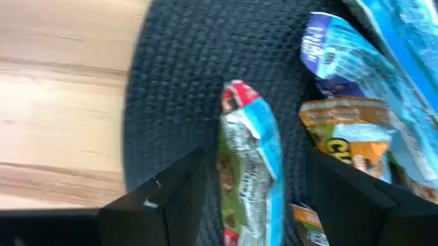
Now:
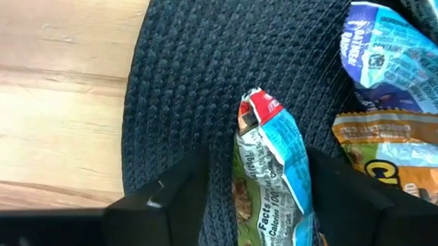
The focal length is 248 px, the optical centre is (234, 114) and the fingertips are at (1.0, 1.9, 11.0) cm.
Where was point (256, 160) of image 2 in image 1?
[238, 135]
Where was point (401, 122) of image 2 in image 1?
[351, 107]
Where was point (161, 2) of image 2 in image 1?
[158, 8]
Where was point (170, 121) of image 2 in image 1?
[165, 108]
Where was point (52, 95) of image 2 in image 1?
[59, 85]
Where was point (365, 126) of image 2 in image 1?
[325, 112]
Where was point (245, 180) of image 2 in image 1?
[228, 157]
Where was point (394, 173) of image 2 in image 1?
[347, 148]
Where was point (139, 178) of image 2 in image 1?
[137, 158]
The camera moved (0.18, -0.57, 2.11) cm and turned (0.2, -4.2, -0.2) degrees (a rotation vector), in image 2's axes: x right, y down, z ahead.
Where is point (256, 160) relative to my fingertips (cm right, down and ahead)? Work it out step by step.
Same point in image 1: (238, 135)
Lens distortion: small
Corrected for the turn = (238, 135) rotated by (-0.2, 4.2, 0.2) degrees = (256, 136)
Shift in y = 136 − 160 = -24 px
Pixels from centre = 136 − 114 = 22 px
Depth = (focal length × move down − pixels from centre × move ahead) / shift = (248 × (-0.57) − 22 × 2.11) / (-24) = (-141.36 − 46.42) / (-24) = -187.78 / (-24) = 7.8 cm
Right of the camera = (x − centre x) × depth / focal length = (256 − 234) × 7.8 / 248 = 0.7 cm
Down from the camera = (y − centre y) × depth / focal length = (160 − 114) × 7.8 / 248 = 1.4 cm
Offset = (right, down, depth) − fingertips = (0.7, 1.4, 7.8) − (1.0, 1.9, 11.0) = (-0.3, -0.5, -3.2) cm
Between the fingers? maybe
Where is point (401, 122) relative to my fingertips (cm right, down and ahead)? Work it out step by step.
Same point in image 1: (351, 107)
Lens distortion: small
Corrected for the turn = (351, 107) rotated by (-0.2, 4.2, 0.2) degrees = (374, 108)
Shift in x = 374 − 401 = -27 px
Pixels from centre = 374 − 234 = 140 px
Depth = (focal length × move right − pixels from centre × move ahead) / shift = (248 × 0.18 − 140 × 2.11) / (-27) = (44.64 − 295.4) / (-27) = -250.76 / (-27) = 9.3 cm
Right of the camera = (x − centre x) × depth / focal length = (401 − 234) × 9.3 / 248 = 6.3 cm
Down from the camera = (y − centre y) × depth / focal length = (122 − 114) × 9.3 / 248 = 0.3 cm
Offset = (right, down, depth) − fingertips = (6.3, 0.3, 9.3) − (1.0, 1.9, 11.0) = (5.3, -1.6, -1.7) cm
Between the fingers? no
